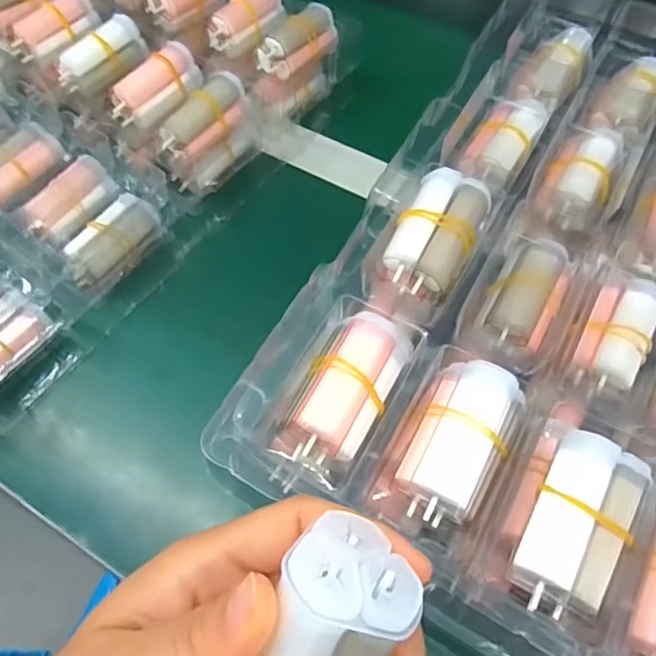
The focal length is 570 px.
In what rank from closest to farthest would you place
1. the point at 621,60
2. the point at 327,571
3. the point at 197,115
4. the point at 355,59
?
1. the point at 327,571
2. the point at 197,115
3. the point at 621,60
4. the point at 355,59

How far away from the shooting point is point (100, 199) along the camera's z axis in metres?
0.381

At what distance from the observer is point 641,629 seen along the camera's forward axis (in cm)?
21.4

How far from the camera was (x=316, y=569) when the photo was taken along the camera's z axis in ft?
0.477

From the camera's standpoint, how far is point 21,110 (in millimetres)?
402

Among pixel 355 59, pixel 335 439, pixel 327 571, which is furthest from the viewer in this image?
pixel 355 59

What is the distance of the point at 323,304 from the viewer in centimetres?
27.5

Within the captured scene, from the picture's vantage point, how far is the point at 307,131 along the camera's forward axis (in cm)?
44.3

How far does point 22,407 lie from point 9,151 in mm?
183

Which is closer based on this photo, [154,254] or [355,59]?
[154,254]

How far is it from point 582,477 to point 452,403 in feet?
0.182

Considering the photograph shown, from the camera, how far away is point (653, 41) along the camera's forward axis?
39.5 centimetres

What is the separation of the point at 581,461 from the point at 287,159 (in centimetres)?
29.8

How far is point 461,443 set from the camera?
23.7 centimetres

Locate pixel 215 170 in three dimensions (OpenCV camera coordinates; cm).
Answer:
(-7.9, -11.0, 39.0)

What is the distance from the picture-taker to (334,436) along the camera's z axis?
23.5 cm

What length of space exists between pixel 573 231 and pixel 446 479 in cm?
19.0

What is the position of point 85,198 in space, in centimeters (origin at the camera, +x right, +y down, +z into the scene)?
(-16.6, -8.9, 37.7)

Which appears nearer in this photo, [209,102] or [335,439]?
[335,439]

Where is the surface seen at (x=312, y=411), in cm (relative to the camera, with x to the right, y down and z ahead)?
(-0.7, 3.5, 23.7)

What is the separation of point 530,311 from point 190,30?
343 mm

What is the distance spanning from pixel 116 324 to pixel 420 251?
203mm

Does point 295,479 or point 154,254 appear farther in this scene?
point 154,254
